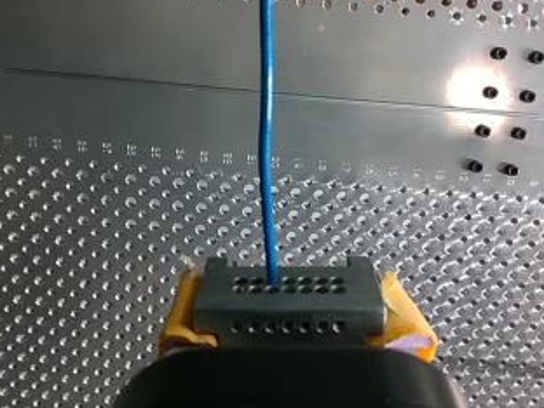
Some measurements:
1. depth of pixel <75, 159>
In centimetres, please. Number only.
44.2
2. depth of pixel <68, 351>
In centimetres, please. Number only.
49.3
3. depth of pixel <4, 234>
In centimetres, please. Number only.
46.0
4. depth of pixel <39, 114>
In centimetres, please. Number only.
43.1
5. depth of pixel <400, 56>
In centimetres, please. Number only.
41.6
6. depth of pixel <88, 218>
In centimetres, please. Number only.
45.8
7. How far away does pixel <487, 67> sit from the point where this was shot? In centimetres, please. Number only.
41.7
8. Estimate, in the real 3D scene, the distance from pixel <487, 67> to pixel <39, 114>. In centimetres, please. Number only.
36.1
